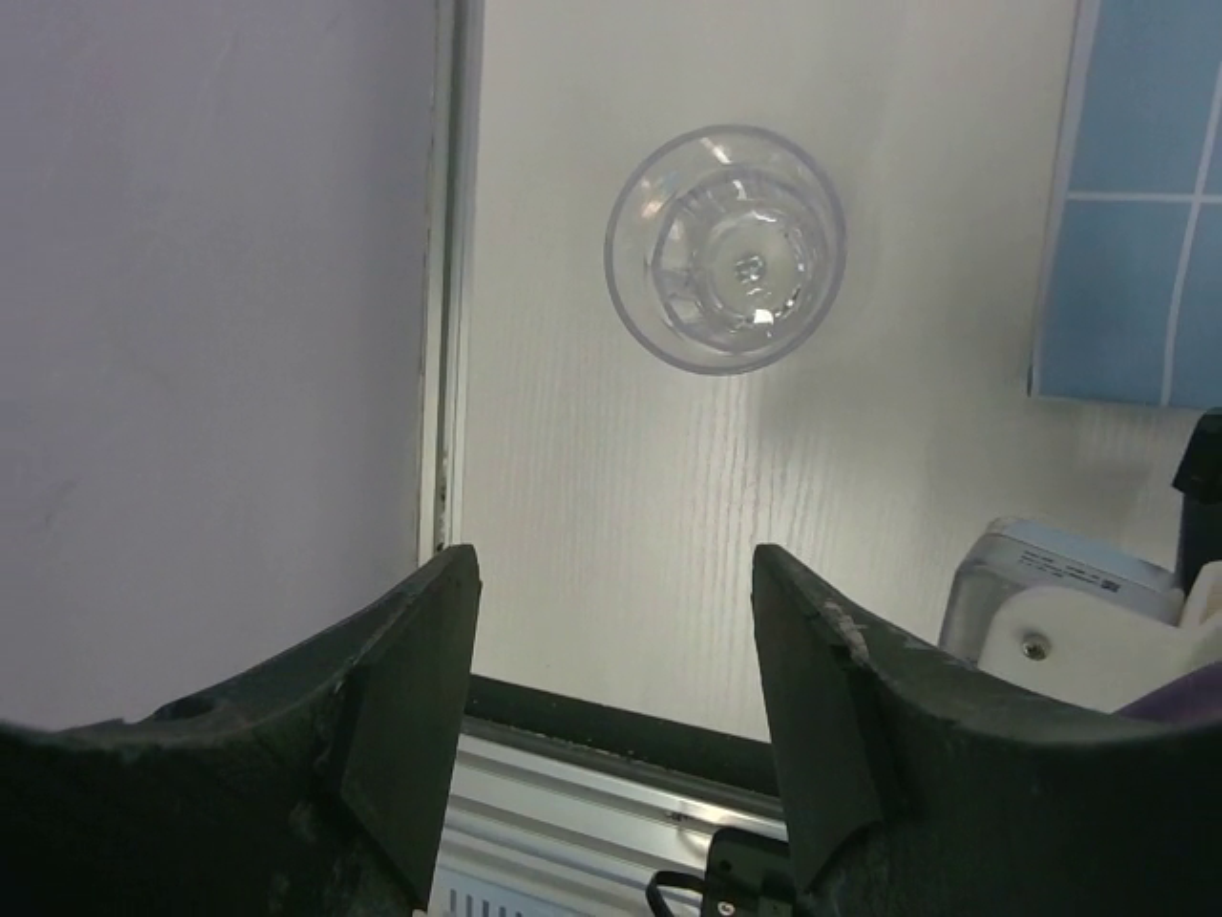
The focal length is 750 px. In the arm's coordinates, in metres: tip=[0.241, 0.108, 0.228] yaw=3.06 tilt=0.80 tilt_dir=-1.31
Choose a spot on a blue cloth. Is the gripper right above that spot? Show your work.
Blue cloth: pixel (1131, 325)
Where the gripper would land: (766, 439)
Gap right in the picture ≈ 0.144 m
Gap up in the picture ≈ 0.049 m
Picture right, in the arm's axes = (cos(yaw), sin(yaw)) = (cos(3.06), sin(3.06)) = (-0.997, 0.082)
Picture up, in the arm's axes = (-sin(yaw), cos(yaw)) = (-0.082, -0.997)
Move = gap right × picture right + gap up × picture up = 0.144 × (-0.997, 0.082) + 0.049 × (-0.082, -0.997) = (-0.148, -0.037) m
Target = tip + move = (0.241, 0.108) + (-0.148, -0.037) = (0.093, 0.071) m
Length of the move = √((-0.148)² + (-0.037)²) = 0.153 m
Lined up (within 0.02 m)? 0.153 ≥ 0.02, so no
